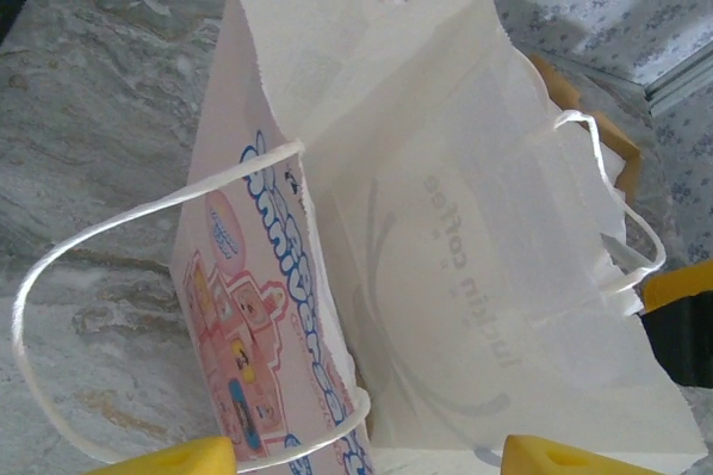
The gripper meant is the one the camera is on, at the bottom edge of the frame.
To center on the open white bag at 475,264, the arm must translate right.
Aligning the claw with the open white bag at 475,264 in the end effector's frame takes 56 mm to the right and 22 mm down.
